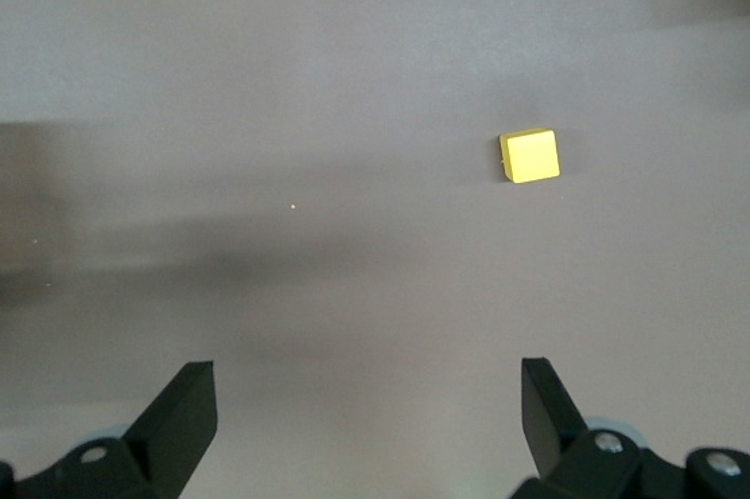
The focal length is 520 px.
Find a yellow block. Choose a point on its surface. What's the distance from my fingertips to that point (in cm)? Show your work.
Where the fingertips would meet: pixel (368, 369), depth ≈ 16.4 cm
Yellow block: pixel (532, 155), depth ≈ 54.9 cm
Ahead = object depth − fingertip depth = 54.9 − 16.4 = 38.5 cm
Right of the fingertips ≈ 14.7 cm
Down from the fingertips ≈ -8.5 cm
Total distance = √(ahead² + right² + down²) = √(38.5² + 14.7² + (-8.5)²) = 42.1 cm
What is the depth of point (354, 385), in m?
0.645
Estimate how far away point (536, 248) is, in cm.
61.5
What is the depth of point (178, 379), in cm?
17.6
